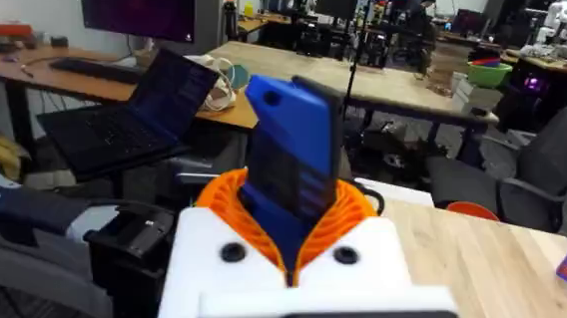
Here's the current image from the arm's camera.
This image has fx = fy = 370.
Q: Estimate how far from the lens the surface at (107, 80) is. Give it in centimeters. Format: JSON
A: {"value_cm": 157.3}
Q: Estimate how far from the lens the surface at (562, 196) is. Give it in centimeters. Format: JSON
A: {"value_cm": 141.0}
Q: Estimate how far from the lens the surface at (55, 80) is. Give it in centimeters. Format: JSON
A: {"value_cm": 149.5}
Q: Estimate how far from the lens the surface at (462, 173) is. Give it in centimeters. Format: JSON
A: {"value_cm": 171.5}
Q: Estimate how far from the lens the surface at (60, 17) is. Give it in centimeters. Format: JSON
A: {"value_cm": 208.5}
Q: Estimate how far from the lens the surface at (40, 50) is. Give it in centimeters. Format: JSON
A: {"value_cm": 180.8}
